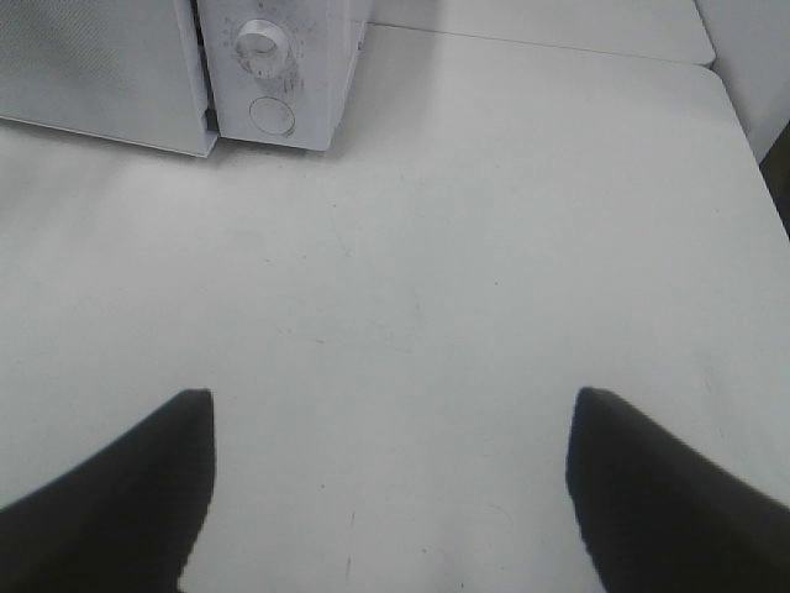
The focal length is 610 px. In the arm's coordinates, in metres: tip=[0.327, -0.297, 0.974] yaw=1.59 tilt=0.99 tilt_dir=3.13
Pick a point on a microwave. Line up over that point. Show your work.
Microwave: at (170, 74)
Where the gripper would land: below the image
Offset right in the image ≈ -0.155 m
Offset up in the image ≈ 0.358 m
Image right, in the arm's axes = (cos(yaw), sin(yaw)) = (cos(1.59), sin(1.59)) = (-0.019, 1.000)
Image up, in the arm's axes = (-sin(yaw), cos(yaw)) = (-1.000, -0.019)
Move = offset right · image right + offset up · image up = -0.155 · (-0.019, 1.000) + 0.358 · (-1.000, -0.019) = (-0.355, -0.162) m
Target = tip + move = (0.327, -0.297) + (-0.355, -0.162) = (-0.028, -0.459) m
Distance to move = √((-0.355)² + (-0.162)²) = 0.390 m
Already lined up (within 0.02 m)? 0.390 ≥ 0.02, so no
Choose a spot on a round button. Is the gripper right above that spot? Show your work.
Round button: at (273, 116)
Where the gripper would land: below the image
Offset right in the image ≈ -0.078 m
Offset up in the image ≈ 0.347 m
Image right, in the arm's axes = (cos(yaw), sin(yaw)) = (cos(1.59), sin(1.59)) = (-0.019, 1.000)
Image up, in the arm's axes = (-sin(yaw), cos(yaw)) = (-1.000, -0.019)
Move = offset right · image right + offset up · image up = -0.078 · (-0.019, 1.000) + 0.347 · (-1.000, -0.019) = (-0.346, -0.085) m
Target = tip + move = (0.327, -0.297) + (-0.346, -0.085) = (-0.019, -0.382) m
Distance to move = √((-0.346)² + (-0.085)²) = 0.356 m
Lined up (within 0.02 m)? 0.356 ≥ 0.02, so no
